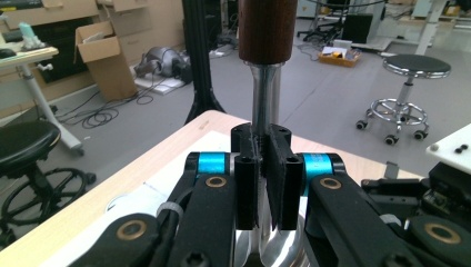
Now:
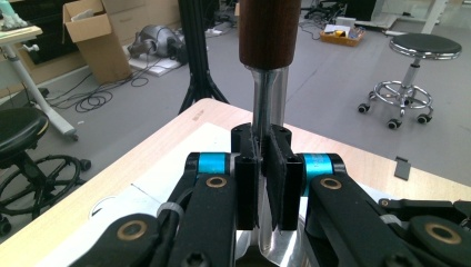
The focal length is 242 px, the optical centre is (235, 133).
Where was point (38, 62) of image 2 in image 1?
[49, 81]
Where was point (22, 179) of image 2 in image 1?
[29, 191]
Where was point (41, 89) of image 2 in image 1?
[51, 106]
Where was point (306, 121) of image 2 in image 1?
[305, 137]
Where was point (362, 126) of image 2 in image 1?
[361, 142]
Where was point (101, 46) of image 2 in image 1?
[110, 65]
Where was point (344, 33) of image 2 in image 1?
[341, 55]
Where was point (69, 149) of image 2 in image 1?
[75, 163]
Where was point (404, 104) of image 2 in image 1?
[401, 120]
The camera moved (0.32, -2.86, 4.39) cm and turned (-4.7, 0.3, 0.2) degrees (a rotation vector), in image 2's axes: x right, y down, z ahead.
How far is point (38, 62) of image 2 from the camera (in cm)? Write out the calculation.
Same point in image 1: (49, 81)
Lens distortion: small
Without the rotation = (49, 81) rotated by (4.7, -0.3, -0.2) degrees = (43, 60)
Disparity in x = 43 - 38 = 5 px, too small to triangulate
Depth ≈ 201.3 cm
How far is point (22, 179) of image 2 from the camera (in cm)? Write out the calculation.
Same point in image 1: (29, 191)
Lens distortion: small
Without the rotation = (29, 191) rotated by (4.7, -0.3, -0.2) degrees = (30, 171)
Disparity in x = 30 - 22 = 8 px, too small to triangulate
Depth ≈ 121.3 cm
